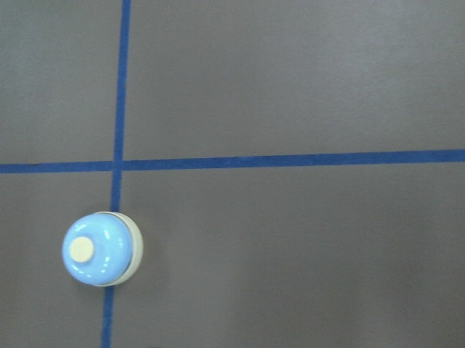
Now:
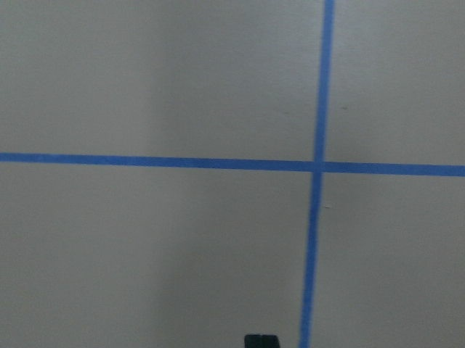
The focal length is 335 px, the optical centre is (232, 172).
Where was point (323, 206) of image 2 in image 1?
out of view
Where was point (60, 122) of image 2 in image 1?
[306, 115]
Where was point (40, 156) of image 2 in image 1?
[285, 159]
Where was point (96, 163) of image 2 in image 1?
[363, 161]
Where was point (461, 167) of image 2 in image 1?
out of view
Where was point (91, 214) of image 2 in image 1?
[367, 227]
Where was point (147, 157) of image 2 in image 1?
[436, 148]
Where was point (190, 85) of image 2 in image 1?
out of view
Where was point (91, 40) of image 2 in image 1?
[332, 19]
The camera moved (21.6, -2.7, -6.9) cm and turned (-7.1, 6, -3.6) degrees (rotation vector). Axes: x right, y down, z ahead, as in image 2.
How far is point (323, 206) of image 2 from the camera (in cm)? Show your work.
Match in image 1: out of view, so can't triangulate
Depth by eye: about 31.6 cm
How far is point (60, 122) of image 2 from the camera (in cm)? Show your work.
Match in image 1: (306, 115)
Lens distortion: small
With the camera's turn undone = (306, 115) rotated by (7.1, -6, 3.6) degrees = (276, 76)
Parallax in x = 276 - 60 = 216 px
Pixels from centre = 276 - 232 = 44 px
Depth = (focal length * move right - pixels from centre * move ahead) / parallax = (335 * 21.6 - 44 * (-6.9)) / 216 = (7236 - (-303.6)) / 216 = 7539.6 / 216 = 34.9 cm
